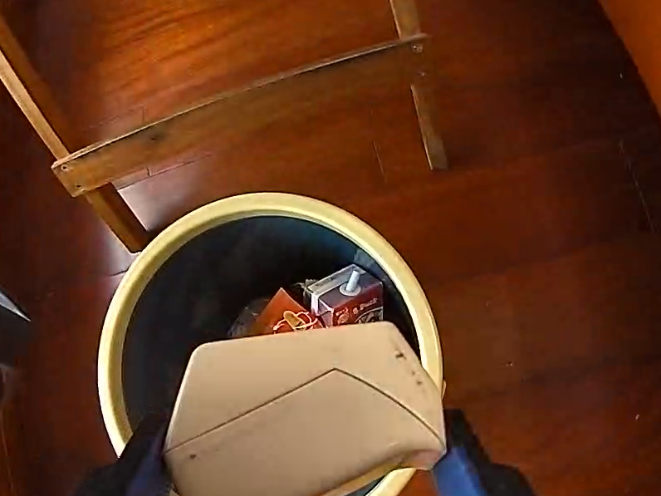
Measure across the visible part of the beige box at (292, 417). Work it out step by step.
Physical span ~ 5.9 cm
Endpoints: (165, 467), (424, 366)
Apparent span = sqrt((424 - 165)**2 + (467 - 366)**2) = 278 px
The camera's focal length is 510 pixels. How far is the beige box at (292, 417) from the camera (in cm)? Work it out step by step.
Distance = focal length * physical span / apparent span = 510 * 5.9 / 278 = 10.8 cm
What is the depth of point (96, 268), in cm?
69.0
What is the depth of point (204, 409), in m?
0.103
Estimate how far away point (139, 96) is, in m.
0.720
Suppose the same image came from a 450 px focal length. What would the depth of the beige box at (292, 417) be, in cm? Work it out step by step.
Distance = focal length * physical span / apparent span = 450 * 5.9 / 278 = 9.6 cm
